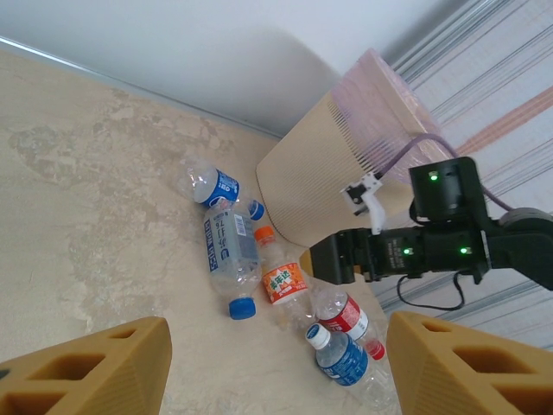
Q1. can u tell if the blue cap at x=240, y=307 is left or right of gripper
A1. Left

Q2. In this picture, how far from the camera is the blue cap at x=240, y=307?
A2. About 0.411 meters

